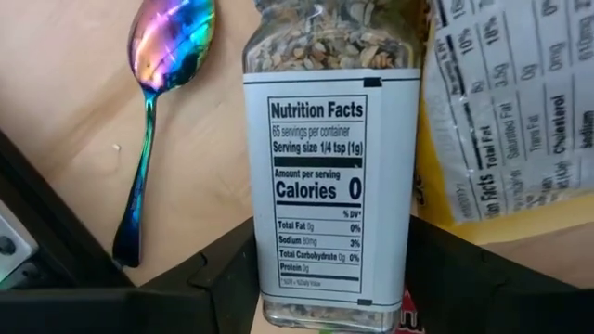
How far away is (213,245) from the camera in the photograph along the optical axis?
0.08m

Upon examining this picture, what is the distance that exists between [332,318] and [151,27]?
0.12m

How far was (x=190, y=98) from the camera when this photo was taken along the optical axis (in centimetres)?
12.1

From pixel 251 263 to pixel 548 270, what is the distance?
11.2 cm

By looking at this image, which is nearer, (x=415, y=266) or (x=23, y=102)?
(x=415, y=266)

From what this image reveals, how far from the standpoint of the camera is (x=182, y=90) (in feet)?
0.40

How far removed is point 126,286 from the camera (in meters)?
0.15

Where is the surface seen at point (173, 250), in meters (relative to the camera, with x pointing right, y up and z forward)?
(-0.061, -0.039, 0.145)

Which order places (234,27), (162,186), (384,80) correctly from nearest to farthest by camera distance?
1. (384,80)
2. (234,27)
3. (162,186)

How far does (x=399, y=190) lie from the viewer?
0.07 metres

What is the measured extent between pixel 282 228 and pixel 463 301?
0.149 ft

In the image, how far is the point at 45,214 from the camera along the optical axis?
5.63 inches

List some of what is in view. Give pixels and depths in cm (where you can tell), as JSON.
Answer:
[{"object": "rainbow-coloured spoon", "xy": [171, 46], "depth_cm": 10.9}, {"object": "clear spice jar", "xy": [330, 167]}, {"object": "yellow packet", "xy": [510, 102]}]

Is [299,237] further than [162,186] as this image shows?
No

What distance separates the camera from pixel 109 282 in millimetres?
144

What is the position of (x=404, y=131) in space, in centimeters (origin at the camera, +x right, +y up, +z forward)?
(2.5, 0.9, 7.2)

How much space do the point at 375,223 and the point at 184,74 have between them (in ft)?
0.29

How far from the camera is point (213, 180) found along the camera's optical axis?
0.425 feet
